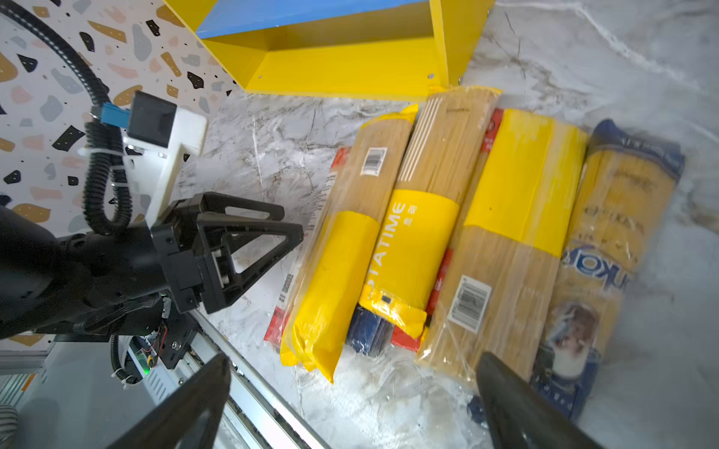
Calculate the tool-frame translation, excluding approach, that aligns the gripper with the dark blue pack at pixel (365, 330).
Right 1.4 centimeters, down 12.4 centimeters

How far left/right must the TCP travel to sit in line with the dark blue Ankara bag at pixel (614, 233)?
Right 21.2 centimeters

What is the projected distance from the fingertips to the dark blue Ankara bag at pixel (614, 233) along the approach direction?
Approx. 11.3 centimeters

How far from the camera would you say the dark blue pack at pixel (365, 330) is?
Approx. 26.0 centimeters

